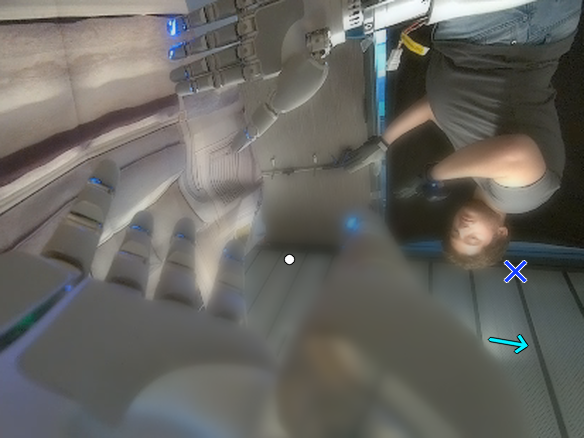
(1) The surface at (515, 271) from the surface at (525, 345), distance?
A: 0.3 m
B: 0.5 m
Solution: B: 0.5 m
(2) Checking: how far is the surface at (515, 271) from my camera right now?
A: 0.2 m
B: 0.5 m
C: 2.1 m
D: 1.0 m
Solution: C: 2.1 m
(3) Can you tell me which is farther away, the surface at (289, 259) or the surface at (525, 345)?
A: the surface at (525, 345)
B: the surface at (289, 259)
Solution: B: the surface at (289, 259)
